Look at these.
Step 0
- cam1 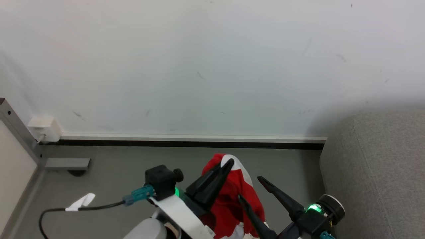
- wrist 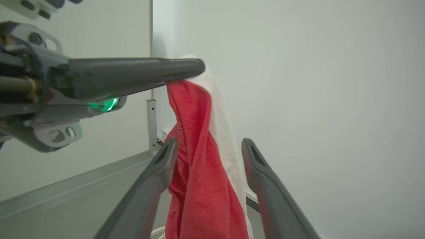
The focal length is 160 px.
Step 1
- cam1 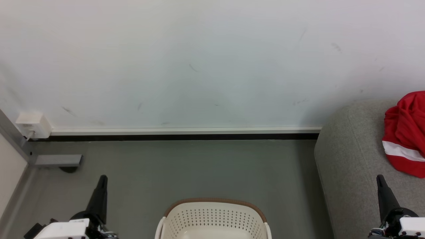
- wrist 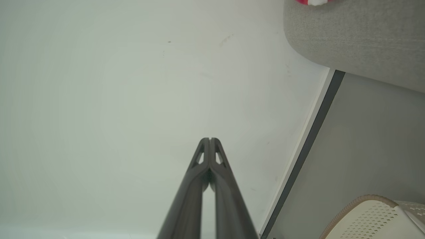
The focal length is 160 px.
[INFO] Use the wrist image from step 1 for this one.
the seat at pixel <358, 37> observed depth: 173 millimetres.
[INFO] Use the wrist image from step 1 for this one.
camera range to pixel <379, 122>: 425 millimetres.
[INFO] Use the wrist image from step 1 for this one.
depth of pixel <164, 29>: 455 millimetres.
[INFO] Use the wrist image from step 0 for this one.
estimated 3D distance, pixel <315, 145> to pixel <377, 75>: 241 millimetres.
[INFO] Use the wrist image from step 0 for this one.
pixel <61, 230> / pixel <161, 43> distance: 964 millimetres.
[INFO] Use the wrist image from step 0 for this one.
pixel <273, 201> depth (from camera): 66 millimetres.
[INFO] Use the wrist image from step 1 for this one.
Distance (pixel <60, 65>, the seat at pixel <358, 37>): 713 millimetres.
